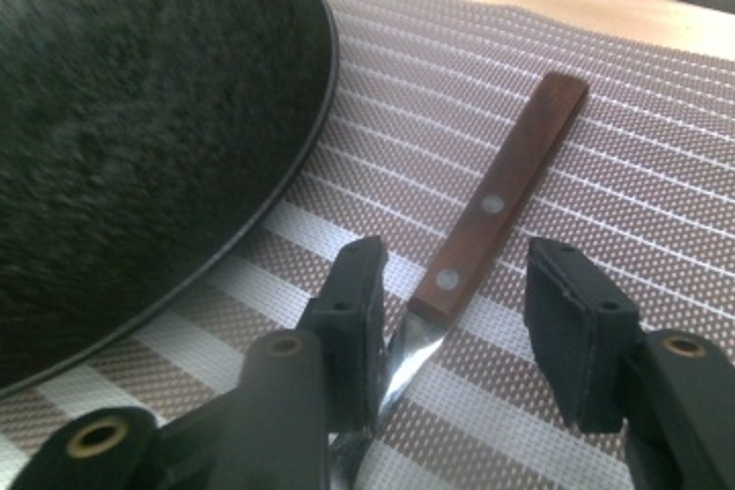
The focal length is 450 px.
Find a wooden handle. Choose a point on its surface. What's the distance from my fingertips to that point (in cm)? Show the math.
Where the fingertips would meet: pixel (450, 270), depth ≈ 11.2 cm
Wooden handle: pixel (462, 260), depth ≈ 12.0 cm
Ahead = object depth − fingertip depth = 12.0 − 11.2 = 0.8 cm
Right of the fingertips ≈ 0.4 cm
Down from the fingertips ≈ -0.2 cm
Total distance = √(ahead² + right² + down²) = √(0.8² + 0.4² + (-0.2)²) = 0.9 cm
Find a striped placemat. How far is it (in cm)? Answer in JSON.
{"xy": [658, 197], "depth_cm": 13.5}
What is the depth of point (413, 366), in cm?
11.3
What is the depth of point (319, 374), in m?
0.06
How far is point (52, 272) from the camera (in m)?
0.12
